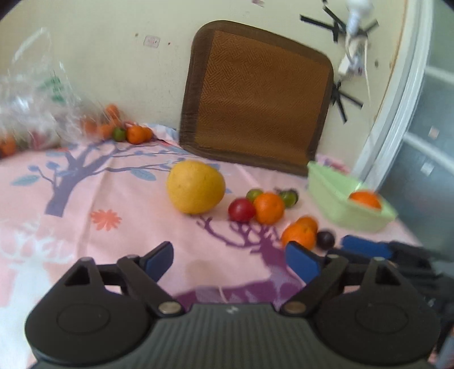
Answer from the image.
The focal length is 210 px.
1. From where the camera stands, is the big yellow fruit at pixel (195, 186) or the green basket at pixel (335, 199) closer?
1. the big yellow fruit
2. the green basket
1
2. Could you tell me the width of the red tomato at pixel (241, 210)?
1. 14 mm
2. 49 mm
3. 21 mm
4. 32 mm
4
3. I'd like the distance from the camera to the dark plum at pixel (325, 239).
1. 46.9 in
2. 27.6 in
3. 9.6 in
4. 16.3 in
3
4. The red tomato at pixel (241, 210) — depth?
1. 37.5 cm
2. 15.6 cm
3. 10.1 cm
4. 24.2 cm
4
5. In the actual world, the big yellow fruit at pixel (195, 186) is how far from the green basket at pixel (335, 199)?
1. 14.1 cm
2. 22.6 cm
2
